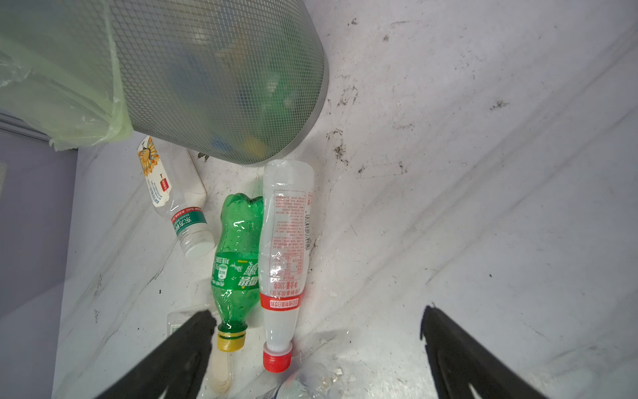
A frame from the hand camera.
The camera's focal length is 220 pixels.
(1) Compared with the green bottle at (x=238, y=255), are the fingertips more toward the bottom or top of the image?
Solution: bottom
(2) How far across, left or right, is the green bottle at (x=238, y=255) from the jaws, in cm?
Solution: 8.7 cm to the left
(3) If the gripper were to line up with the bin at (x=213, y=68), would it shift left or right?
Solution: left
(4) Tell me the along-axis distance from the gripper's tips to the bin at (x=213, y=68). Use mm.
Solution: about 135 mm
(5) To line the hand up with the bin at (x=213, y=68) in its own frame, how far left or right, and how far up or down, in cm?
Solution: 8.2 cm to the left and 9.2 cm up
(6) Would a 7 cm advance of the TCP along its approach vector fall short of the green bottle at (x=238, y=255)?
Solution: yes
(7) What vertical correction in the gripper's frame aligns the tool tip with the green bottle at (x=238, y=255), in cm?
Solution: 7.8 cm down
